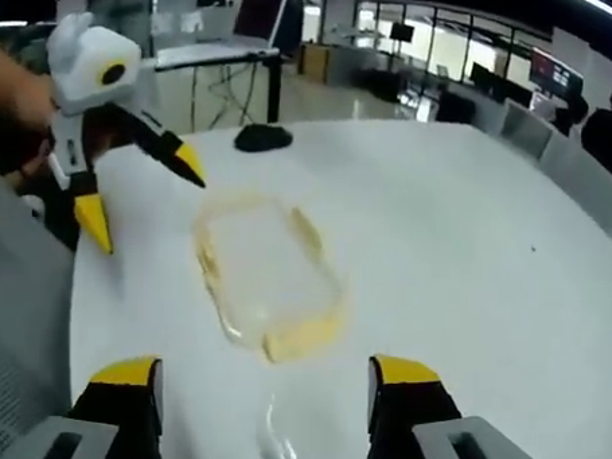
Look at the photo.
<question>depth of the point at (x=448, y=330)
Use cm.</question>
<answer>23.1 cm</answer>
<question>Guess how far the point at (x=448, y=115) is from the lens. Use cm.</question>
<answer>323.6 cm</answer>
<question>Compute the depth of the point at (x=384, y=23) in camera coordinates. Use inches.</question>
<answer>172.6 in</answer>
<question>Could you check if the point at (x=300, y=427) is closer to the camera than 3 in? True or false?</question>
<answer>false</answer>
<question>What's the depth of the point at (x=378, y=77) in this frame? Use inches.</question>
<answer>168.0 in</answer>
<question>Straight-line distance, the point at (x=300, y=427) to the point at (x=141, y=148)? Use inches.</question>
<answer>10.9 in</answer>
